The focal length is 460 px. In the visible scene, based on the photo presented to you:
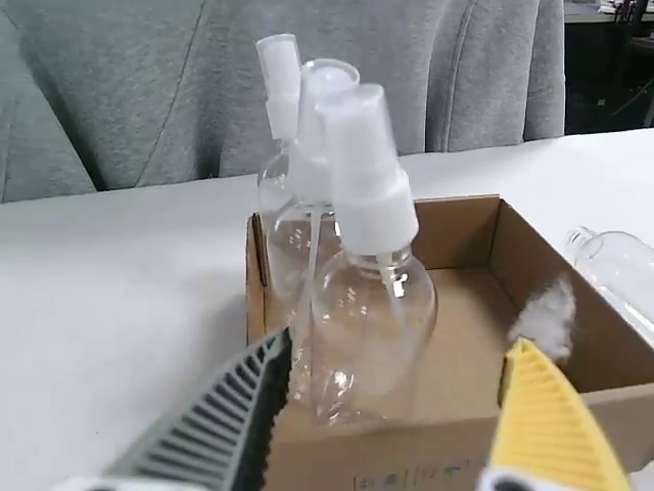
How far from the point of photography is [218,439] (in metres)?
0.086

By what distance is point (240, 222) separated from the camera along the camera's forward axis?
1.356 feet

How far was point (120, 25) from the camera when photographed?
0.379m

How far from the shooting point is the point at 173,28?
1.262 feet

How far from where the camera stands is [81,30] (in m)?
0.376

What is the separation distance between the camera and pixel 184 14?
0.381 m

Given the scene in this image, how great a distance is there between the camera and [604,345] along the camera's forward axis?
0.240 metres

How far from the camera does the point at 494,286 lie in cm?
33.6

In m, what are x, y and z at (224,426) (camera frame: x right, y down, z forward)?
(-0.020, 0.035, 0.089)

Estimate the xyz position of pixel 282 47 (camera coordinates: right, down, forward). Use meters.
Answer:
(-0.022, -0.093, 0.216)

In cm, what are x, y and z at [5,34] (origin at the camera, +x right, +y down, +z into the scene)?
(-26.0, -17.1, 36.8)

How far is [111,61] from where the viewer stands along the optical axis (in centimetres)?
39.2
